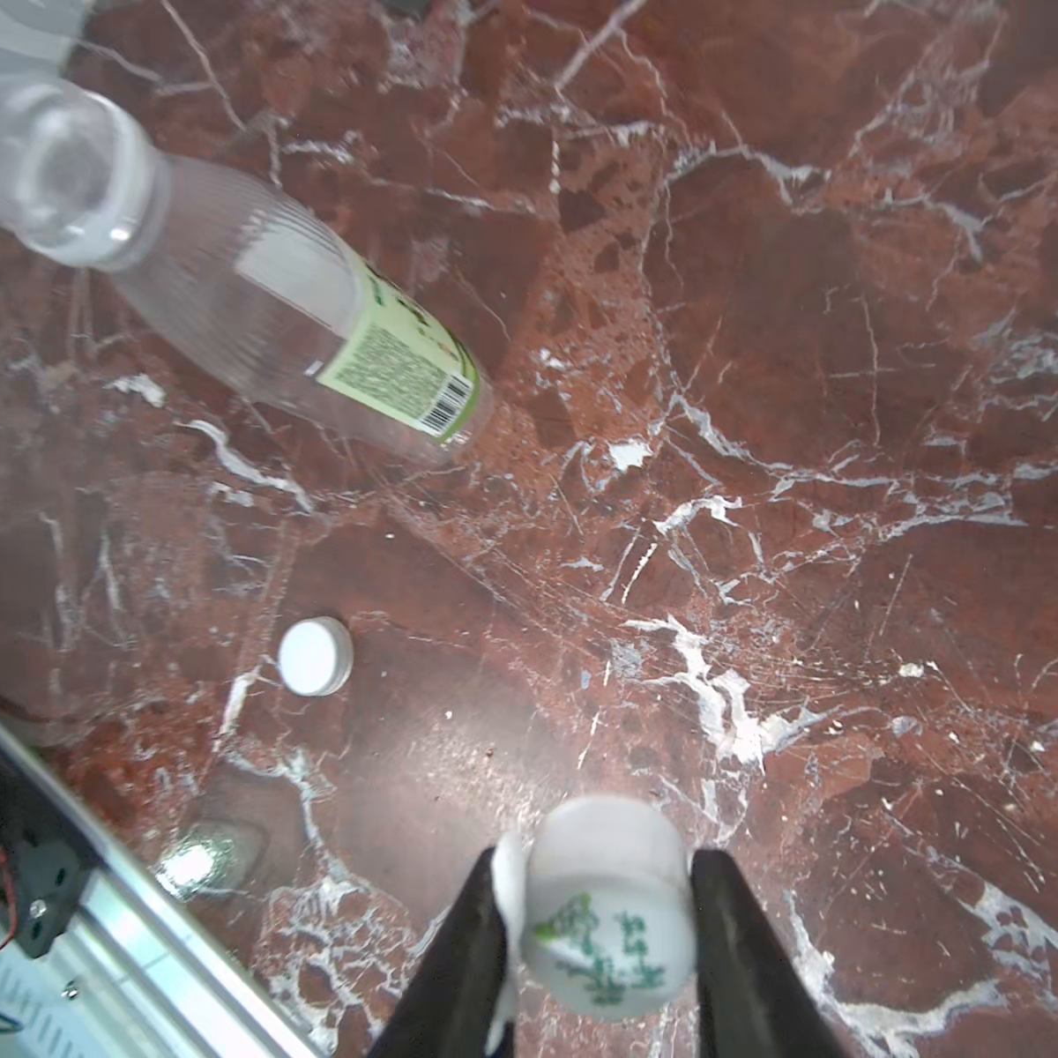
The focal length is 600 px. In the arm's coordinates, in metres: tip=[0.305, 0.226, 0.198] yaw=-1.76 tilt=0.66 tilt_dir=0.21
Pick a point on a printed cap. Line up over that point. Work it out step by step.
Printed cap: at (602, 927)
Spot straight below the gripper: (605, 872)
Offset right in the picture ~ 0.004 m
Offset up in the picture ~ -0.001 m
Picture right, in the arm's axes = (cos(yaw), sin(yaw)) = (cos(-1.76), sin(-1.76)) = (-0.188, -0.982)
Picture up, in the arm's axes = (-sin(yaw), cos(yaw)) = (0.982, -0.188)
Move = offset right * picture right + offset up * picture up = 0.004 * (-0.188, -0.982) + (-0.001) * (0.982, -0.188) = (-0.002, -0.004) m
Target = tip + move = (0.305, 0.226) + (-0.002, -0.004) = (0.303, 0.222) m
Length of the move = sqrt((-0.002)**2 + (-0.004)**2) = 0.004 m
Already lined up (within 0.02 m)? 0.004 < 0.02, so yes
